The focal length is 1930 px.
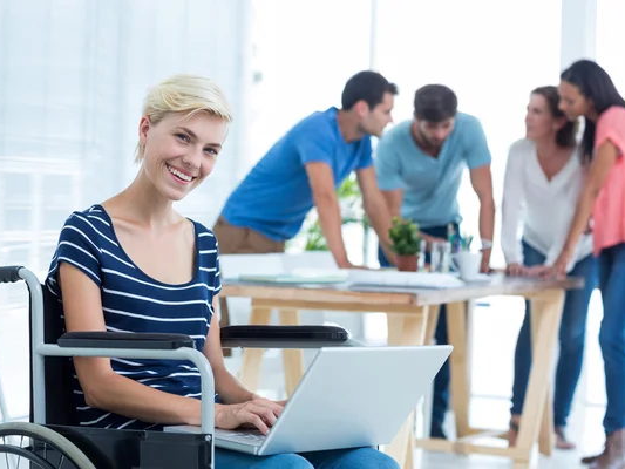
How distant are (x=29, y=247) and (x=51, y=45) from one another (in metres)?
0.74

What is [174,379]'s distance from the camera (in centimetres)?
317

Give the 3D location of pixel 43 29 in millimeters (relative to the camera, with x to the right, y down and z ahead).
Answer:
(-959, -731, 6916)

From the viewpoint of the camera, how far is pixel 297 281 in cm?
543

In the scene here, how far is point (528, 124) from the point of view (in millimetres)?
7387

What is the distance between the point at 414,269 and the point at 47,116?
1.72 m

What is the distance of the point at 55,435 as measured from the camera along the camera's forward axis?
9.03 feet

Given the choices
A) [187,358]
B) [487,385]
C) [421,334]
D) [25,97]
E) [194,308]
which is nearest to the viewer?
[187,358]

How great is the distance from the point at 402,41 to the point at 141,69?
304cm

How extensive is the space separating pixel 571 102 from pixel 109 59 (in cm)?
182

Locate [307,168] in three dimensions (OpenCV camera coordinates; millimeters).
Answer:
(-16, -224, 6545)

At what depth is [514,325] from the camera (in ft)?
37.6

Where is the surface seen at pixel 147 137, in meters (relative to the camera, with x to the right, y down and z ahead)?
(-0.27, -0.16, 3.21)

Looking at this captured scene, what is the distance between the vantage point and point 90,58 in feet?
24.1

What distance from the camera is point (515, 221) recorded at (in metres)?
7.41

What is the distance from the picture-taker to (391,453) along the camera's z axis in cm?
523

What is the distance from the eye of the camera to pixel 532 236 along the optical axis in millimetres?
7575

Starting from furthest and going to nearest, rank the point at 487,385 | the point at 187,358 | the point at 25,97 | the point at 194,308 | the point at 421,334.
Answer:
the point at 487,385 → the point at 25,97 → the point at 421,334 → the point at 194,308 → the point at 187,358

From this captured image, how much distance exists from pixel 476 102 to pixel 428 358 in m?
7.30

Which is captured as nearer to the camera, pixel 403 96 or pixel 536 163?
pixel 536 163

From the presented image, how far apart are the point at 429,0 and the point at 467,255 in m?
4.47

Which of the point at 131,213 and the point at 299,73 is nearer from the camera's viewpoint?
the point at 131,213

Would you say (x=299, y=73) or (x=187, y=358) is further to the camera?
(x=299, y=73)
